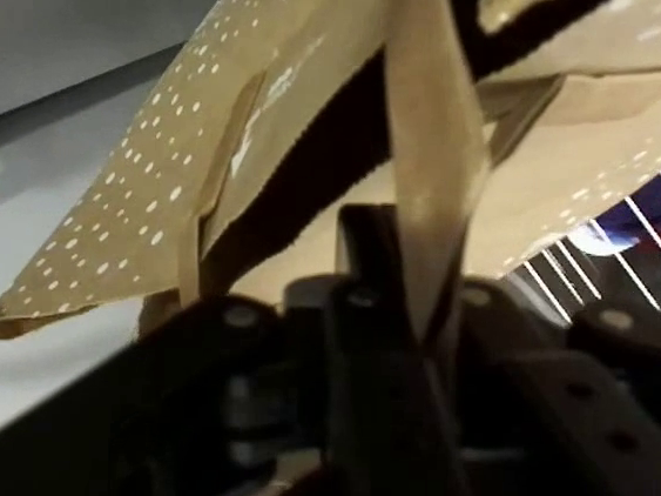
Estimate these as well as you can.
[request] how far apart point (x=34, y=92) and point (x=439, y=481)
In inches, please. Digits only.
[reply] 41.1
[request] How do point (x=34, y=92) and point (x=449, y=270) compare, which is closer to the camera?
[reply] point (x=449, y=270)
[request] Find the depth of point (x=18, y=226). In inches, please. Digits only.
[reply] 33.8
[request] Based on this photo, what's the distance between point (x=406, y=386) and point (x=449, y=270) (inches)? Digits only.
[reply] 1.0
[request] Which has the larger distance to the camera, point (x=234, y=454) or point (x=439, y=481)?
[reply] point (x=234, y=454)
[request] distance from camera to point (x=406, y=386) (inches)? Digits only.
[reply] 4.0
